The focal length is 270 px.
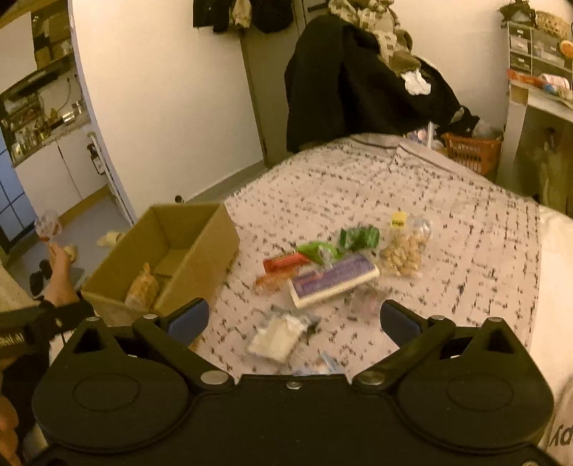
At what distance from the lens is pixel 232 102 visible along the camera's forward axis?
1421 millimetres

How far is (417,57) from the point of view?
627 millimetres

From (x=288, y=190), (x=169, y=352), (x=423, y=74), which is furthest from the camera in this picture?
(x=423, y=74)

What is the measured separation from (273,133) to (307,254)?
135.6cm

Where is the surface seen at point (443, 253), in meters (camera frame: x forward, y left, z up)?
(0.338, -0.213, -0.025)

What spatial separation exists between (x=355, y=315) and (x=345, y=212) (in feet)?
0.723

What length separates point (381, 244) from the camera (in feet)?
1.259

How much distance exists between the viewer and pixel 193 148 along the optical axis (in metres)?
1.364

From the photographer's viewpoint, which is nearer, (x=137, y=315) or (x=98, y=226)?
(x=137, y=315)

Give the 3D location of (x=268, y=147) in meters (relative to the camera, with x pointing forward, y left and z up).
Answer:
(1.668, 0.164, 0.571)

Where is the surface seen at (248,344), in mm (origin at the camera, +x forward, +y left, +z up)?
(295, 54, -128)

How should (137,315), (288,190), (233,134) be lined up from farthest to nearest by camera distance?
(233,134) > (288,190) > (137,315)

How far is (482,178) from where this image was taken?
477mm

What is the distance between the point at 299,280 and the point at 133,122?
1245 mm

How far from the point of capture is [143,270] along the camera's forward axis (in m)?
0.390

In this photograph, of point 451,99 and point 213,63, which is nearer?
point 451,99

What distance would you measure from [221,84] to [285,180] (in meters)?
1.127

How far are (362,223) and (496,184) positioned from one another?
0.491 meters

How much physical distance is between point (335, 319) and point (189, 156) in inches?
53.05

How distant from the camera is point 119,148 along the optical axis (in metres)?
1.055

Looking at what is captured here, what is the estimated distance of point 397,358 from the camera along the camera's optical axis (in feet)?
0.205

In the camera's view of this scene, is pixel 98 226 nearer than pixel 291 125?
No

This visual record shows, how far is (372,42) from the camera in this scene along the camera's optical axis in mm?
528
